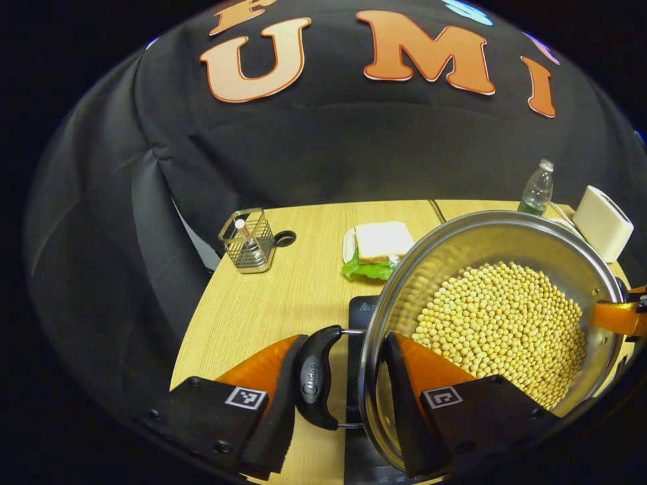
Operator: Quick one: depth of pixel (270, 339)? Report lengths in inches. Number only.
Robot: 13.1
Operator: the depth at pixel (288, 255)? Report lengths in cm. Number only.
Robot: 49.4
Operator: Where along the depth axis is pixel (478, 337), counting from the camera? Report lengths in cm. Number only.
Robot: 12.5
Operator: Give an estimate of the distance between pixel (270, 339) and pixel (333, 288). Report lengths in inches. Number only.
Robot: 6.3
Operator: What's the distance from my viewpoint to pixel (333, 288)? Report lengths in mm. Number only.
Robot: 398
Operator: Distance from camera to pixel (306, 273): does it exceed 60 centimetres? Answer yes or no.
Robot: No.
